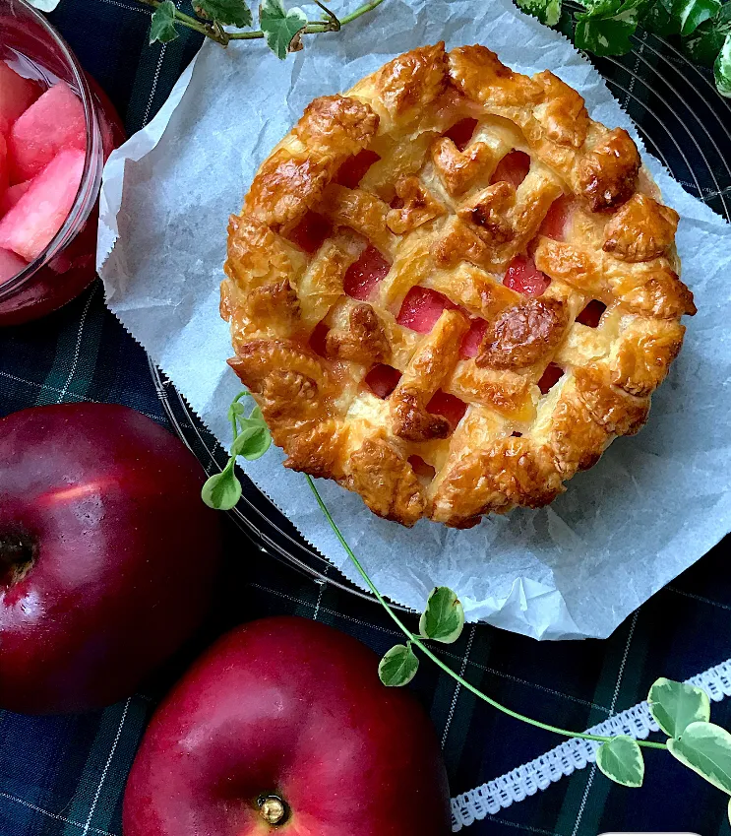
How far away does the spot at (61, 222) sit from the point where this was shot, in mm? ~510 millimeters
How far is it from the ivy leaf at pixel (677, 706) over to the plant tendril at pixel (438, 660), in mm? ~84 millimeters
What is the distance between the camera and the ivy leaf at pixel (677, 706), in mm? ~461 millimeters
